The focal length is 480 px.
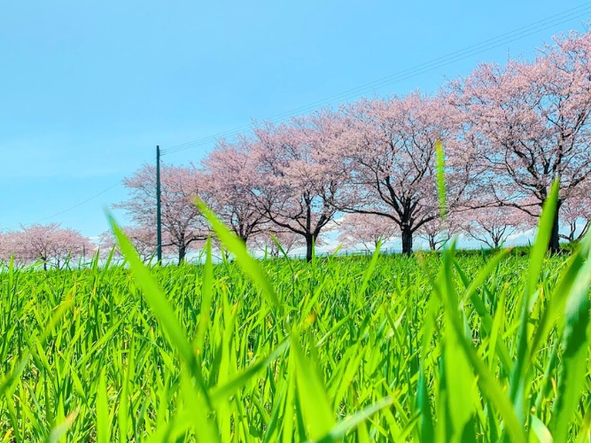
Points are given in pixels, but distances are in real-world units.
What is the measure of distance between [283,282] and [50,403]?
4.22ft

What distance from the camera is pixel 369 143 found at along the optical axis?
23.9 m

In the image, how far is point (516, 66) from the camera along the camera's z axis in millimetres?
21648

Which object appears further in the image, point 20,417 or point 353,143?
point 353,143

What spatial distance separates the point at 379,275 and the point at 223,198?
88.9 feet

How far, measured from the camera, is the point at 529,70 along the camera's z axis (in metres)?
20.6

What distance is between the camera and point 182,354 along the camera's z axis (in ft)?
0.90

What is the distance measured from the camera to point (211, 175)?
3084 cm

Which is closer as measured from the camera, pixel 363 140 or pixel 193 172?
pixel 363 140

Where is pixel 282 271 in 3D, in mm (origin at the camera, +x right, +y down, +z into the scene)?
(-74, 283, 2723)

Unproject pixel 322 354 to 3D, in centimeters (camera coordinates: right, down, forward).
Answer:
(6, 28, 101)

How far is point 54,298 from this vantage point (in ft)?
6.26

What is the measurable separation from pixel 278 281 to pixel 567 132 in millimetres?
21429

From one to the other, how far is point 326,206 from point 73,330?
85.2 feet

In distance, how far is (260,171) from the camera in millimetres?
28995

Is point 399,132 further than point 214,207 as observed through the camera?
No

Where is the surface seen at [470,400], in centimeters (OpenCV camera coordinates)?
(12, 12, 32)

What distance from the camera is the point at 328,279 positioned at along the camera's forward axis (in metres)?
1.94

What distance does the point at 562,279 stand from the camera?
29 cm

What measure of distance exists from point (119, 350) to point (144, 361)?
0.26 ft

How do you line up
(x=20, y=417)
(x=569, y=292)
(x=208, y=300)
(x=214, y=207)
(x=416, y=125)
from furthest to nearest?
(x=214, y=207) → (x=416, y=125) → (x=20, y=417) → (x=208, y=300) → (x=569, y=292)

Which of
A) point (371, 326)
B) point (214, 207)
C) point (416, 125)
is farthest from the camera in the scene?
point (214, 207)

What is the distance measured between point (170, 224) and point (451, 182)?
2035cm
